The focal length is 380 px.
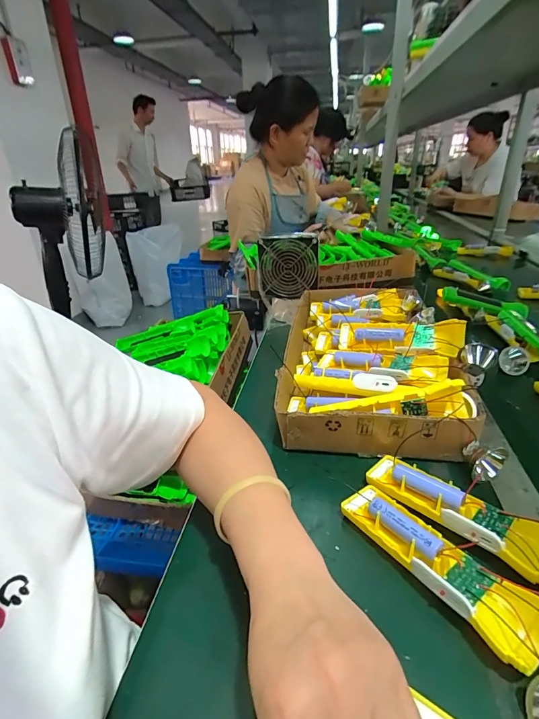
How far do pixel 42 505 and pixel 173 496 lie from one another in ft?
1.291

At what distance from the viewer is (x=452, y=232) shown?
1.976 meters

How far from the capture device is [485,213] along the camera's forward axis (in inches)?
81.23

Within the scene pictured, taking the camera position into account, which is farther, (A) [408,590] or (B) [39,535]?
(A) [408,590]

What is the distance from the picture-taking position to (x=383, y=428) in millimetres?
395

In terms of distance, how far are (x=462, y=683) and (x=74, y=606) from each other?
0.250 m

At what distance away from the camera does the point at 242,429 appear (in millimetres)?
351

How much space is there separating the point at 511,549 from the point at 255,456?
0.707ft

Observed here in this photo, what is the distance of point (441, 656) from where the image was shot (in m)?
0.265

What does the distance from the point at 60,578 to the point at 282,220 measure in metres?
1.243

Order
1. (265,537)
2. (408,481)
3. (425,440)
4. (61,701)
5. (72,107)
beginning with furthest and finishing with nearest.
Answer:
(72,107), (425,440), (408,481), (265,537), (61,701)

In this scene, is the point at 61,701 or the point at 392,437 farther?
the point at 392,437

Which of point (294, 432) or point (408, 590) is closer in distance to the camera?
point (408, 590)

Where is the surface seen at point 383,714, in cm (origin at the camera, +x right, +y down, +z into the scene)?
(4.8, 14.9, 15.8)

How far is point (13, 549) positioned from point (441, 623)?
0.939 feet

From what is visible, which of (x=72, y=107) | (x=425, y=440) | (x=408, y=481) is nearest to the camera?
(x=408, y=481)

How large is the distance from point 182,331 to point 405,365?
0.452 meters

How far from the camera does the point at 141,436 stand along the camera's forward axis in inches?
11.18

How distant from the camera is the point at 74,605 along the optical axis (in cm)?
19.7

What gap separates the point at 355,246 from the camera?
39.43 inches

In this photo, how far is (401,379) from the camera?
454 millimetres

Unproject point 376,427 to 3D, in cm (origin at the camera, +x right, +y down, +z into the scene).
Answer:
(11.2, 7.1, 39.7)

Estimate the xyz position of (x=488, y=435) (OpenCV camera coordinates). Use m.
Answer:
(0.269, 0.094, 0.463)
